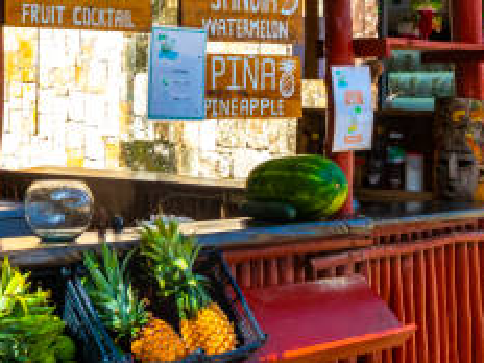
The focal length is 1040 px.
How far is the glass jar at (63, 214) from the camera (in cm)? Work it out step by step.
Edge pixels: (23, 210), (94, 210)
Physical span ≈ 29.2 cm
Apparent span = 94 - 23 = 71 px
Distance from the camera = focal length * physical span / apparent span = 1040 * 29.2 / 71 = 427.7 cm
